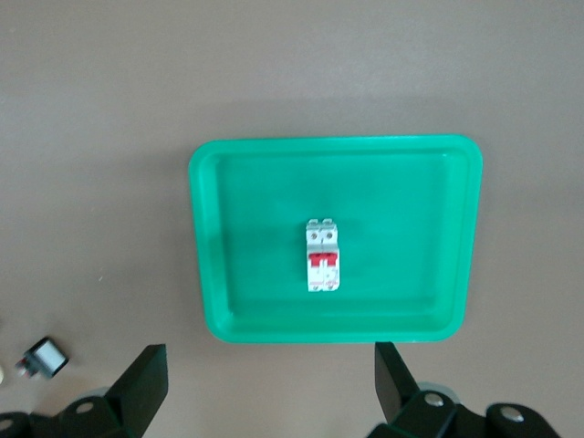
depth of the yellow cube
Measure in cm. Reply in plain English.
No yellow cube in view, so I can't say.
breaker visible? Return a boolean.
true
which one is more distant the spot at (138, 320) or the spot at (317, 264)
Reply in plain English.
The spot at (138, 320) is the farther one.
Kindly provide the distance between the spot at (544, 176) and the spot at (368, 156). Measure in cm. Reply in plain English.
It comes to 21.3 cm.
Under 20 cm from the camera, the green tray at (246, 229)? Return a boolean.
false
